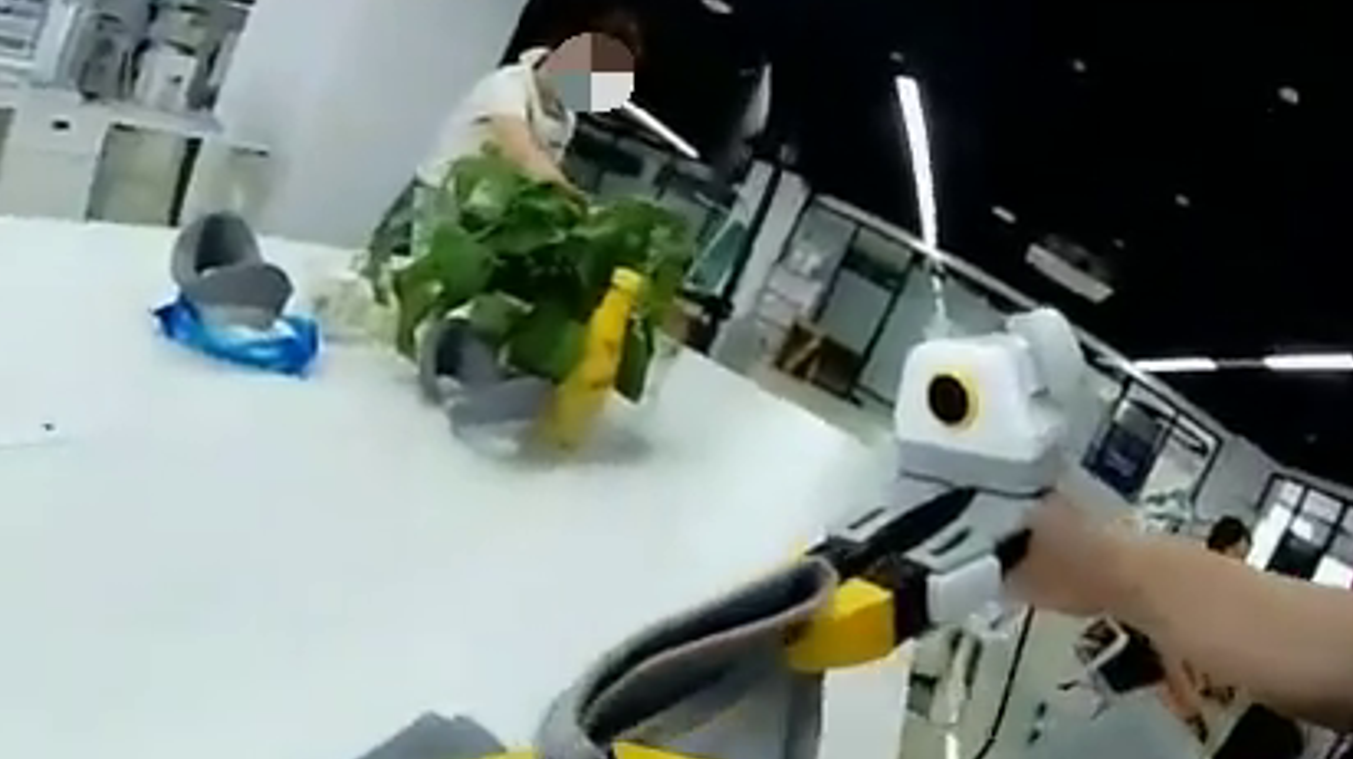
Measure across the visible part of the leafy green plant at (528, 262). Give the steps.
Physical size ≈ 19.1 cm
Edge pixels: (499, 352), (553, 187)
Size in the image = √((553 − 499)² + (352 − 187)²) = 174 px
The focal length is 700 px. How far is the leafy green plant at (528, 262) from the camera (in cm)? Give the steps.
Depth = focal length × physical size / size in the image = 700 × 19.1 / 174 = 76.8 cm
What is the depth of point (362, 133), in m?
3.020
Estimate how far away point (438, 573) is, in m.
0.461
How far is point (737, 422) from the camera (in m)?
1.289
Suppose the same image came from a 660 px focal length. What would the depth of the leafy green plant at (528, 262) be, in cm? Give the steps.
Depth = focal length × physical size / size in the image = 660 × 19.1 / 174 = 72.4 cm
